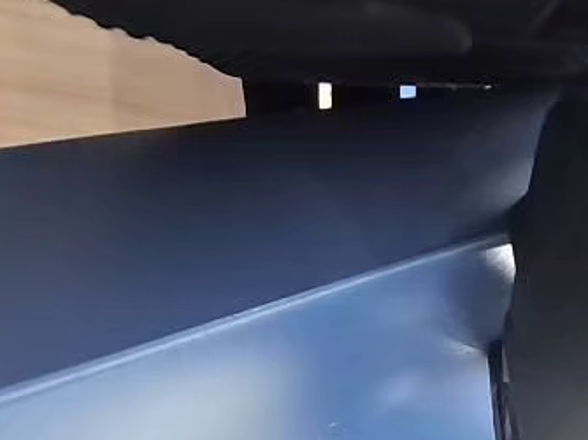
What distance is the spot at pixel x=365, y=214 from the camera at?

about 77 millimetres

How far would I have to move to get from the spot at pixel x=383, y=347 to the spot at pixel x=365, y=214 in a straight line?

about 20 millimetres

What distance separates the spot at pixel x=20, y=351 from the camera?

about 75 millimetres

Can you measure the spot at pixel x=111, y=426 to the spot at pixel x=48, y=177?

about 44 millimetres

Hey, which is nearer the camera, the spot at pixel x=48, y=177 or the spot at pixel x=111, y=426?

the spot at pixel x=111, y=426

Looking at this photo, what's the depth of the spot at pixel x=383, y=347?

about 79 millimetres

